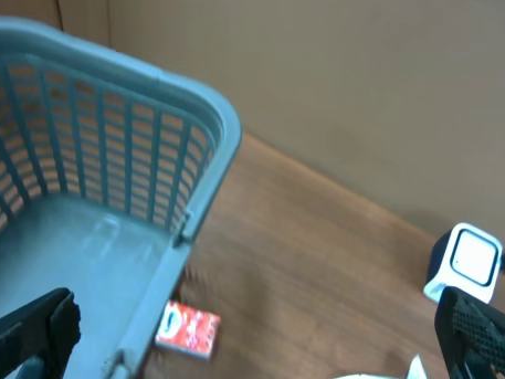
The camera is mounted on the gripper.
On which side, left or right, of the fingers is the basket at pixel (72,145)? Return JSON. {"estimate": "left"}
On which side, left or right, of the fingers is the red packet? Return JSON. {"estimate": "left"}
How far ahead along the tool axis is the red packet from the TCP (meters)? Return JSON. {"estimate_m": 0.262}
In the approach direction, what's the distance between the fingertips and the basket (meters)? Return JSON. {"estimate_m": 0.358}
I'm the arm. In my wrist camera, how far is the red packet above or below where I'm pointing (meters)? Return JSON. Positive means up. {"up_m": -0.296}
